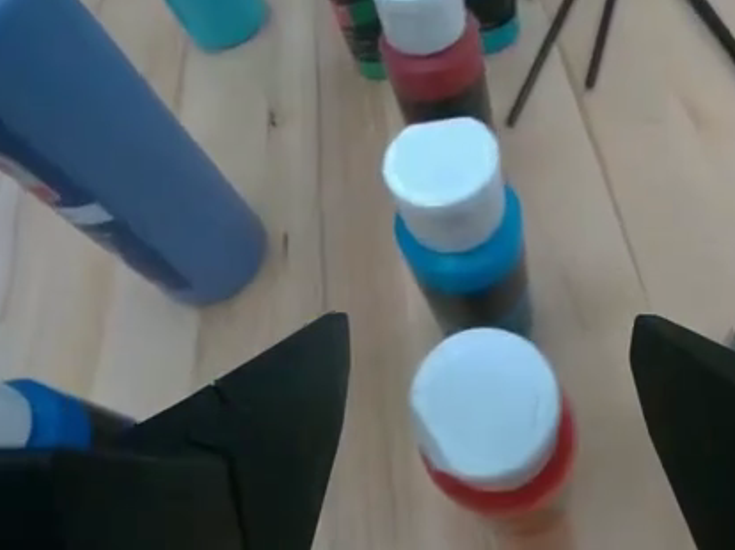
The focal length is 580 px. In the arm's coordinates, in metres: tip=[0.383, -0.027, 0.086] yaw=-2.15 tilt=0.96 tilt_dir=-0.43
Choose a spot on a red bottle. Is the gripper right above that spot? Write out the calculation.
Red bottle: at (490, 430)
Spot straight below the gripper: (506, 340)
Offset right in the picture ~ -0.003 m
Offset up in the picture ~ -0.017 m
Picture right, in the arm's axes = (cos(yaw), sin(yaw)) = (cos(-2.15), sin(-2.15)) = (-0.547, -0.837)
Picture up, in the arm's axes = (-sin(yaw), cos(yaw)) = (0.837, -0.547)
Move = offset right * picture right + offset up * picture up = -0.003 * (-0.547, -0.837) + (-0.017) * (0.837, -0.547) = (-0.013, 0.012) m
Goal = tip + move = (0.383, -0.027) + (-0.013, 0.012) = (0.370, -0.015) m
Length of the move = sqrt((-0.013)**2 + 0.012**2) = 0.018 m
Lined up (within 0.02 m)? 0.018 < 0.02, so yes
